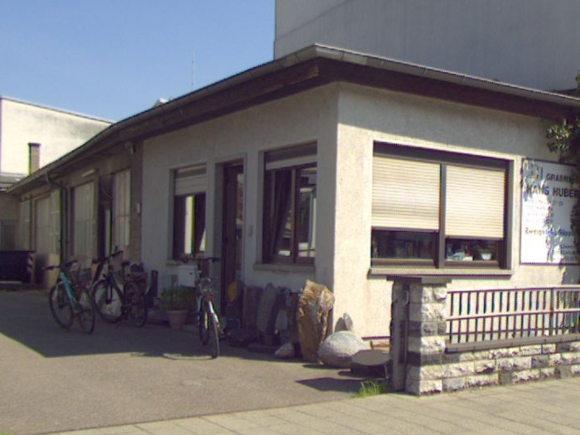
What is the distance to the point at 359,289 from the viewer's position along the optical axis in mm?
8201

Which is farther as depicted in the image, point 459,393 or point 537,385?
point 537,385

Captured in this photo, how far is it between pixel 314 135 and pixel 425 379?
10.4 feet

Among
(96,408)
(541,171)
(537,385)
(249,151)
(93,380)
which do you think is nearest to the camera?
(96,408)

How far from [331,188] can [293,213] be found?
0.59m

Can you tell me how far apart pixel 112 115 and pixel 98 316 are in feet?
10.9

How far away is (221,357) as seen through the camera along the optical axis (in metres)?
10.2

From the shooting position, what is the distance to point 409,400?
8007 millimetres

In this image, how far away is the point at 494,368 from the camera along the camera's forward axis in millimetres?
8990

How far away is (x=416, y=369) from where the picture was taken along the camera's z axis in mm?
8319

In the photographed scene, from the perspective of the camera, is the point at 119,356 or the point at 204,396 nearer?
the point at 204,396

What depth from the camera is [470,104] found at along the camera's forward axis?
38.2ft

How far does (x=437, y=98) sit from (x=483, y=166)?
4.12 feet

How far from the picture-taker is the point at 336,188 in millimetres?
10355

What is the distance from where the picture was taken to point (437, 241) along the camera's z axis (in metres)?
12.9

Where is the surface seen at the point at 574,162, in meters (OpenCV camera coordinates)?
(4.10, -0.77, 12.28)

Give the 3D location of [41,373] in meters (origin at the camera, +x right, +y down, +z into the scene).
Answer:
(-2.47, 1.51, 8.80)

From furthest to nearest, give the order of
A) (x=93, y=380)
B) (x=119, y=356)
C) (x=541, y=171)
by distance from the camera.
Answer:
(x=541, y=171), (x=119, y=356), (x=93, y=380)

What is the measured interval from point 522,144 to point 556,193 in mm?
1028

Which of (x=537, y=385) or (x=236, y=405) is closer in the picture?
(x=236, y=405)

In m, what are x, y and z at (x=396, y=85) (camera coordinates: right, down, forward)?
(1.31, -1.54, 10.59)

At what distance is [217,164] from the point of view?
1198cm

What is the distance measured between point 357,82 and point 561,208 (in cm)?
417
